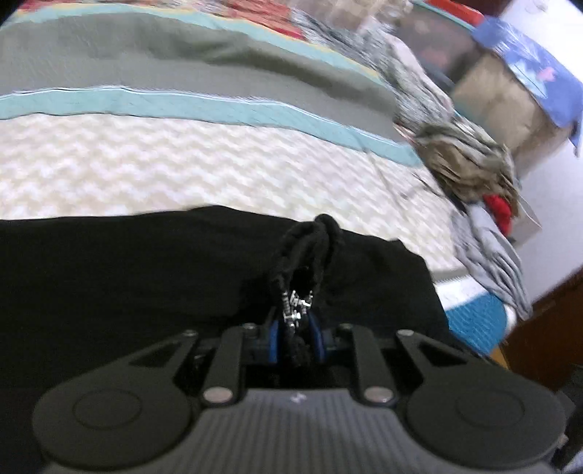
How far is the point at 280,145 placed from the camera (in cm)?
38.0

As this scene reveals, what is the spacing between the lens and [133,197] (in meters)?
0.232

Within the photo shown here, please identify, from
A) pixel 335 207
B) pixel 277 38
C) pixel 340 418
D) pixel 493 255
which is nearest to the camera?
pixel 340 418

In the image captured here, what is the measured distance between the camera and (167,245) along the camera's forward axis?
202 mm

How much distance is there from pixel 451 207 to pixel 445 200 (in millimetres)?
21

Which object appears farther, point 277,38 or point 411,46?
point 411,46

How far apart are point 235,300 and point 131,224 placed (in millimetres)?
105

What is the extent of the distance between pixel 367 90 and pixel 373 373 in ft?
2.419

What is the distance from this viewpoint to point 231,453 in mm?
41

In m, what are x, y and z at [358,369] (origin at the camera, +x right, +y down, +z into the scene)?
(0.016, 0.032, 0.069)

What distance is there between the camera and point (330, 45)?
2.201ft

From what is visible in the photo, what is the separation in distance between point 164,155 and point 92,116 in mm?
144

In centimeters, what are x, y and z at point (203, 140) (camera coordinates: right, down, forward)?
(-12.6, -14.6, 32.4)

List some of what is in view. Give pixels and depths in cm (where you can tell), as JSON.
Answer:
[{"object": "twisted black drawstring cord", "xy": [305, 252]}, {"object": "black fabric pants", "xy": [146, 277], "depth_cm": 18.0}, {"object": "quilted cream bedspread", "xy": [182, 168], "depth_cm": 28.3}]

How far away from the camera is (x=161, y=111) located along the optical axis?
0.322 meters

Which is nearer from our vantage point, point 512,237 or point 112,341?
point 112,341

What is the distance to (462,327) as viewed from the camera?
1.063ft

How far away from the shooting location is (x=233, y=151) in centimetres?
33.3
